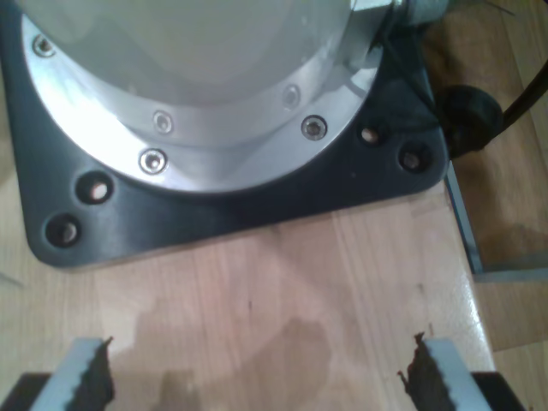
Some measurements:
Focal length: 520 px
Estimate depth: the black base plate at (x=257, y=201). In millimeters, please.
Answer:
Relative to the camera, the black base plate at (x=257, y=201) sits at a depth of 168 mm.
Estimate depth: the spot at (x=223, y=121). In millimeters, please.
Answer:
Relative to the camera, the spot at (x=223, y=121) sits at a depth of 119 mm.
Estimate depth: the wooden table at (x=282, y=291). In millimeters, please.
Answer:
Relative to the camera, the wooden table at (x=282, y=291) sits at a depth of 188 mm.
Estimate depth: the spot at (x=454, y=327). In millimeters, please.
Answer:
Relative to the camera, the spot at (x=454, y=327) sits at a depth of 189 mm.
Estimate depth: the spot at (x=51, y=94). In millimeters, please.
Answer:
Relative to the camera, the spot at (x=51, y=94) sits at a depth of 170 mm.
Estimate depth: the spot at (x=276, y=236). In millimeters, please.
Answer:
Relative to the camera, the spot at (x=276, y=236) sits at a depth of 190 mm.
